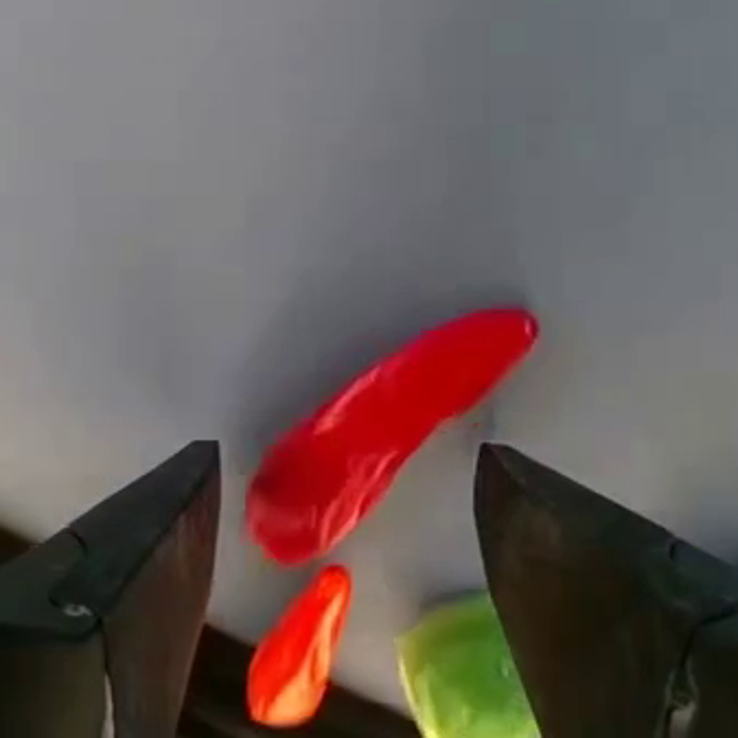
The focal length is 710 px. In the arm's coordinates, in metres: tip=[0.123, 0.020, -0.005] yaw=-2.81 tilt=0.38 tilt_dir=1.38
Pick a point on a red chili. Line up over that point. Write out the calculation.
Red chili: pixel (379, 430)
Going straight down, the gripper lands at: (352, 474)
Error right in the picture ≈ 0.004 m
Error up in the picture ≈ 0.007 m
Picture right, in the arm's axes = (cos(yaw), sin(yaw)) = (cos(-2.81), sin(-2.81)) = (-0.946, -0.326)
Picture up, in the arm's axes = (-sin(yaw), cos(yaw)) = (0.326, -0.946)
Move = error right × picture right + error up × picture up = 0.004 × (-0.946, -0.326) + 0.007 × (0.326, -0.946) = (-0.002, -0.008) m
New position = tip + move = (0.123, 0.020) + (-0.002, -0.008) = (0.121, 0.012) m
Length of the move = √((-0.002)² + (-0.008)²) = 0.008 m
Already lined up (within 0.02 m)? 0.008 < 0.02, so yes
